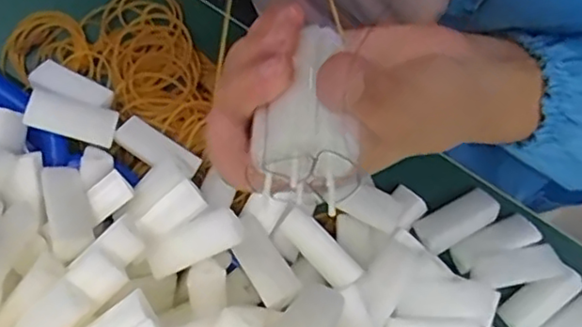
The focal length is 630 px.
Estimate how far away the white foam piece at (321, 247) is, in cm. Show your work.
Edges: (288, 213), (354, 282)
Real size ≈ 4.8 cm
Apparent size = √((354 − 288)² + (282 − 213)²) = 95 px
Distance = focal length × real size / apparent size = 630 × 4.8 / 95 = 31.8 cm
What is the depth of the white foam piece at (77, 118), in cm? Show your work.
Edges: (26, 106), (115, 132)
Real size ≈ 4.8 cm
Apparent size = √((115 − 26)² + (132 − 106)²) = 93 px
Distance = focal length × real size / apparent size = 630 × 4.8 / 93 = 32.5 cm
